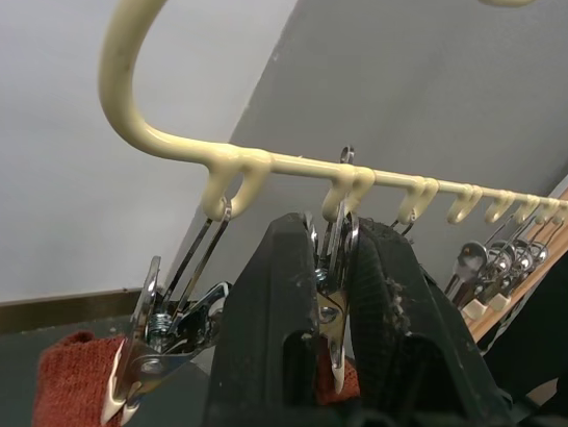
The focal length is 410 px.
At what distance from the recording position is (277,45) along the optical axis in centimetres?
92.0

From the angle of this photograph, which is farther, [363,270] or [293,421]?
[363,270]

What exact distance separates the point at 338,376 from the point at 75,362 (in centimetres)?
8.2

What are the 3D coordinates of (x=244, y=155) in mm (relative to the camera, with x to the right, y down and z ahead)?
(-9, -13, 94)

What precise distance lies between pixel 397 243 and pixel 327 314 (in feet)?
0.10

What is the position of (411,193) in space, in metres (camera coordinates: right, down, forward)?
(0.045, -0.007, 0.142)

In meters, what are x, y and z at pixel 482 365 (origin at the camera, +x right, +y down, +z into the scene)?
(0.031, 0.024, 0.064)

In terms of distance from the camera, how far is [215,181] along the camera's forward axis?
3.70 inches

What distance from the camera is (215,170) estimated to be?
0.09 meters

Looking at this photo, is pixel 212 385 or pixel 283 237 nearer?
pixel 212 385

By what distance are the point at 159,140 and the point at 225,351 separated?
4.6cm

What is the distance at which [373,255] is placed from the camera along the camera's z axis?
0.08m

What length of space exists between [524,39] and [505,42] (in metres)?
0.03

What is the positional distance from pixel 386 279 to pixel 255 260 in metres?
0.03

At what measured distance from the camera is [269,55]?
92.3 centimetres

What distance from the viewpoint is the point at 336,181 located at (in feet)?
0.35

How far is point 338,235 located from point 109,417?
81 mm

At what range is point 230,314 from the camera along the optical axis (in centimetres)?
6.7

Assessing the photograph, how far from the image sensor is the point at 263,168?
0.318 feet

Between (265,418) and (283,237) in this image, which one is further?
(283,237)

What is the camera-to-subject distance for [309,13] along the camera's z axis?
87.0 centimetres
